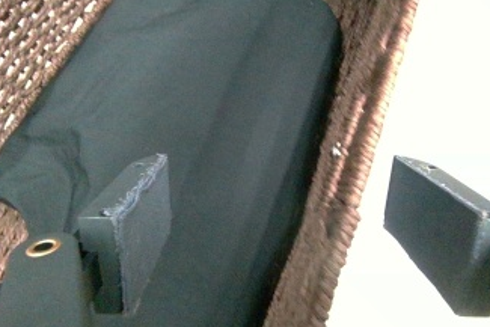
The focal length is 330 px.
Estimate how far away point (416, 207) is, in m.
0.087
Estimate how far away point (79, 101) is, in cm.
23.3
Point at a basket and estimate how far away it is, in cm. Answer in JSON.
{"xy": [14, 18], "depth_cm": 23.8}
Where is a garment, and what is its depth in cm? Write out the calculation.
Pixel: (193, 82)
Edges: (42, 93), (304, 193)
Size in pixels = sqrt((304 - 42)**2 + (193 - 93)**2) = 280 px
Actual size ~ 21.1 cm
Distance = focal length * actual size / size in pixels = 330 * 21.1 / 280 = 24.9 cm
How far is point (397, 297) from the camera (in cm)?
23.4
